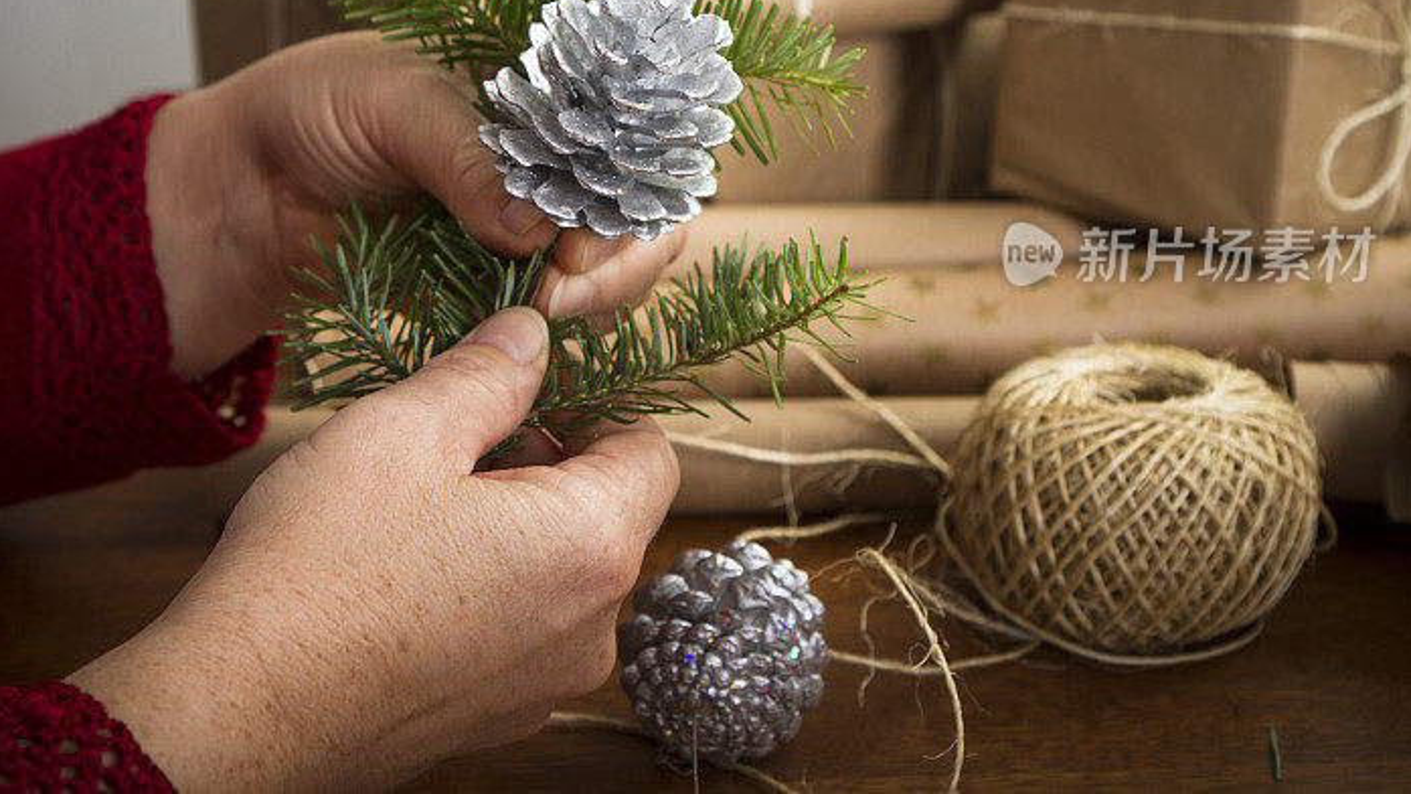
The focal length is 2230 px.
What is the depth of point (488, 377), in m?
0.554
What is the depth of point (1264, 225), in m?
0.740
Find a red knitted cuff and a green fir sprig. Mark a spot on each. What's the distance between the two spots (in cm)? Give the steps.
Red knitted cuff: at (122, 316), depth ≈ 67.9 cm
Green fir sprig: at (588, 359), depth ≈ 58.1 cm
Offset in the image plane ≈ 14.4 cm
Depth offset = 67.9 − 58.1 = 9.8 cm
Straight-line distance = √(offset in the image plane² + depth offset²) = √(14.4² + 9.8²) = 17.4 cm
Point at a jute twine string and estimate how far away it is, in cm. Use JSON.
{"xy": [1134, 503], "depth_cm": 62.5}
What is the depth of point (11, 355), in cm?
68.3
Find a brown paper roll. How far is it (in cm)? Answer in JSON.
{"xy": [725, 470], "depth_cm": 69.6}
